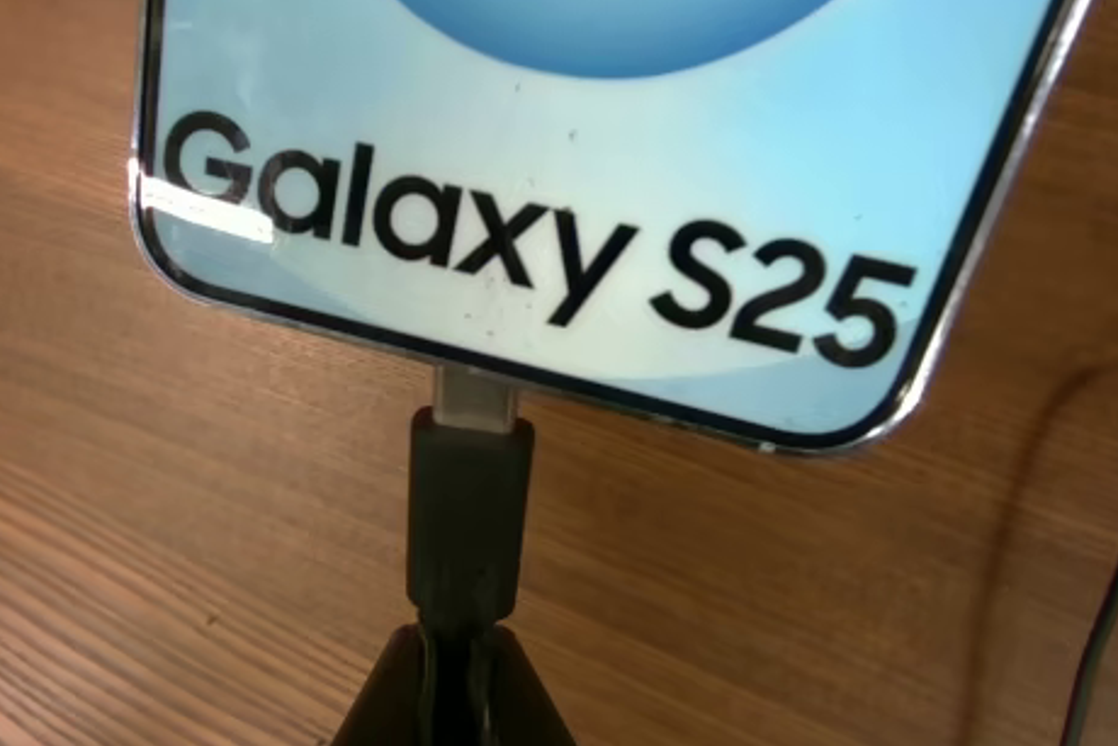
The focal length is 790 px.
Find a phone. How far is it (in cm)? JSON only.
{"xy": [606, 168], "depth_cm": 6.5}
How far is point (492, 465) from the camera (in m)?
0.086
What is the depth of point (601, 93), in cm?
6.4
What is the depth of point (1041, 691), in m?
0.241
